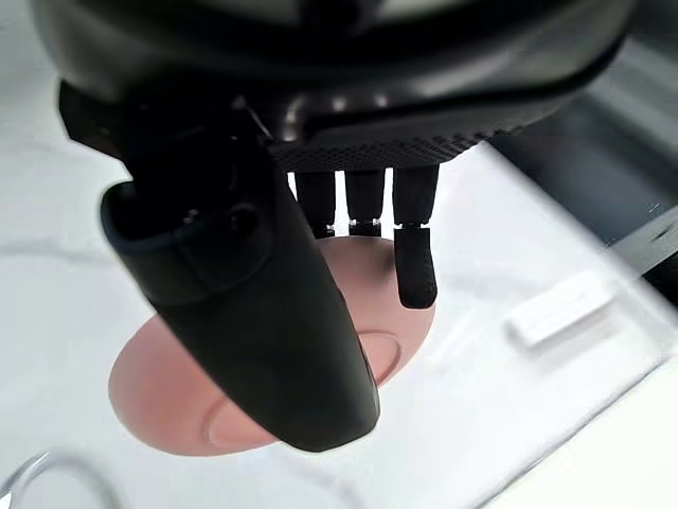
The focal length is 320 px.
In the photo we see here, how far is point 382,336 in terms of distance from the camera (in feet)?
0.508

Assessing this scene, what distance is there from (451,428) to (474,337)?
17.4 cm

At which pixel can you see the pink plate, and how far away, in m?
(180, 415), 0.132 m

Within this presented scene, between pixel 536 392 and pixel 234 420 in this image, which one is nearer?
pixel 234 420

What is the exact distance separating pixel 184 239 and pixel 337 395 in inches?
2.01

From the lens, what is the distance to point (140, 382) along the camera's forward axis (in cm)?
12.3

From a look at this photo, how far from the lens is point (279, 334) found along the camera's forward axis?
61 mm

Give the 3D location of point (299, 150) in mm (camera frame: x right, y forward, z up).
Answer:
(-9, 65, 22)

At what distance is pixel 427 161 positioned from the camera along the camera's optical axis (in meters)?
0.084

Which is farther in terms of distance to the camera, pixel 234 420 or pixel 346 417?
pixel 234 420

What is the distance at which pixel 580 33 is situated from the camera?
0.049 metres

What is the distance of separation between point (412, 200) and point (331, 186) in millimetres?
34

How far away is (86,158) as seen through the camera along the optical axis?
2.921ft

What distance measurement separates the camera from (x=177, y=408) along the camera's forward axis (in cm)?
13.0

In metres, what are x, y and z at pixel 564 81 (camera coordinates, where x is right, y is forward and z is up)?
(0.038, 0.054, 0.031)

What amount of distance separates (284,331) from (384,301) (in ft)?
0.273

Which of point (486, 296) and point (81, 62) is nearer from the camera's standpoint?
point (81, 62)

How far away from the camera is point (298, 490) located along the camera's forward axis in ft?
1.659
